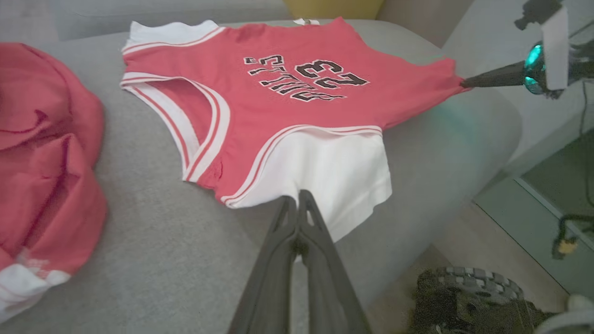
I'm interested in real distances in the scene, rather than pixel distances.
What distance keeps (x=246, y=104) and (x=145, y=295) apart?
194mm

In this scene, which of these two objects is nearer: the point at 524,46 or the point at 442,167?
the point at 442,167

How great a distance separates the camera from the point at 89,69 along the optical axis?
0.257 meters

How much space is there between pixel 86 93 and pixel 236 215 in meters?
0.190

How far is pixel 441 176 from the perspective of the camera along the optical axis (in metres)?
0.316

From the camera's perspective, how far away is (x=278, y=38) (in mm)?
358

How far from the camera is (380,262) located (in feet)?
0.769

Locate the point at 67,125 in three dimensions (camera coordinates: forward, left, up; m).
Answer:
(0.183, 0.194, 0.044)

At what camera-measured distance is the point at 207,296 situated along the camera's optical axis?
16.9 centimetres

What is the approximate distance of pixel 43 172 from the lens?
0.152 metres

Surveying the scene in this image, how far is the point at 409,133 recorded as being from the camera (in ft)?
1.083

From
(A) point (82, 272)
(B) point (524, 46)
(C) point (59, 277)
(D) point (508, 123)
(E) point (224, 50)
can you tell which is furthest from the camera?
(B) point (524, 46)

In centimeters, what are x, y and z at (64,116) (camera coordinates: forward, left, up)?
(17.0, 18.4, 4.8)

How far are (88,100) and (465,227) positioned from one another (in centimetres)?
99.9

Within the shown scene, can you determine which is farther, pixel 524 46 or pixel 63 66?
pixel 524 46

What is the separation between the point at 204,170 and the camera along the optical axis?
20.6 centimetres

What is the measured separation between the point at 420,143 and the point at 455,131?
0.330 ft

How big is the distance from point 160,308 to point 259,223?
95mm

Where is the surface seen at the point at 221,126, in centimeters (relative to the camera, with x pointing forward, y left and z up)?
(22.7, 7.6, 5.0)

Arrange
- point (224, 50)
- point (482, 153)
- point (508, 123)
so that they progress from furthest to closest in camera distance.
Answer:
point (508, 123)
point (482, 153)
point (224, 50)

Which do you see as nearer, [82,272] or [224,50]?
[82,272]

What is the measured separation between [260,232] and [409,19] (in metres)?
0.879

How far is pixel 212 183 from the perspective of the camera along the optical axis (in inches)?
7.84
